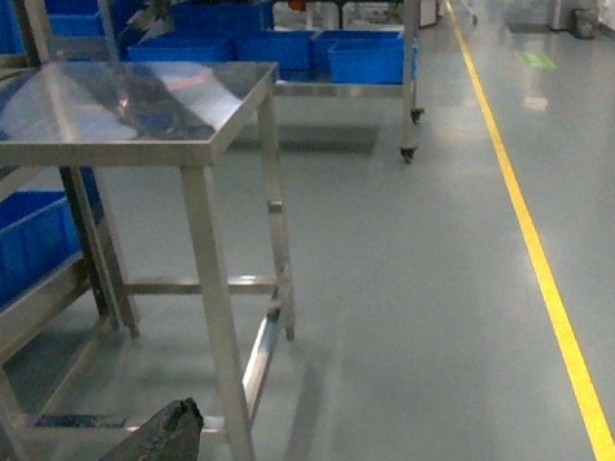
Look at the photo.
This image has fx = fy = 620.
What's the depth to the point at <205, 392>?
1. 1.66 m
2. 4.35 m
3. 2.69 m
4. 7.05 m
1. 1.66 m
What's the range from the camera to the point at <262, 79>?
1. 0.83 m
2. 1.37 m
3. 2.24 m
2. 1.37 m
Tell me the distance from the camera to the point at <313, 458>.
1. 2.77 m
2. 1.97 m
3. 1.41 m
3. 1.41 m
